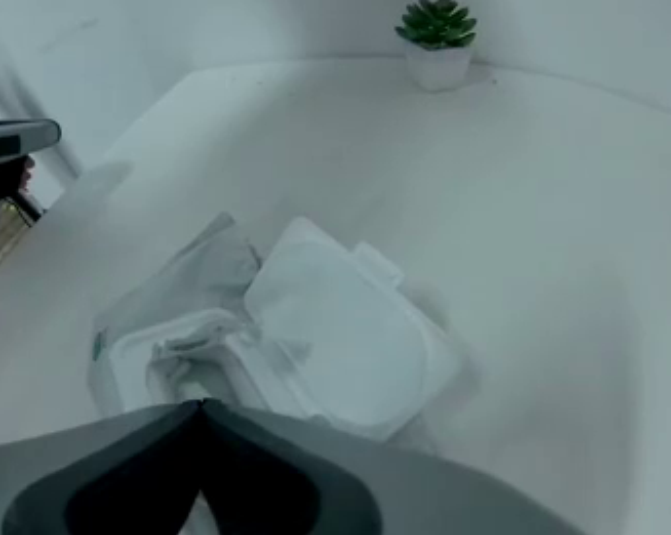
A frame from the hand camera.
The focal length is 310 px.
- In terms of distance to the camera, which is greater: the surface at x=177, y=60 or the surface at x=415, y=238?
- The surface at x=177, y=60.
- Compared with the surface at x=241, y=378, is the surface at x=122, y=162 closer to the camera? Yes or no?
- No.
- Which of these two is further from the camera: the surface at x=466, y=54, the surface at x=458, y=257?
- The surface at x=466, y=54.
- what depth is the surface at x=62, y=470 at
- 1.8 in.
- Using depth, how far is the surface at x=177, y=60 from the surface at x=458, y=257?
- 19.9 in.
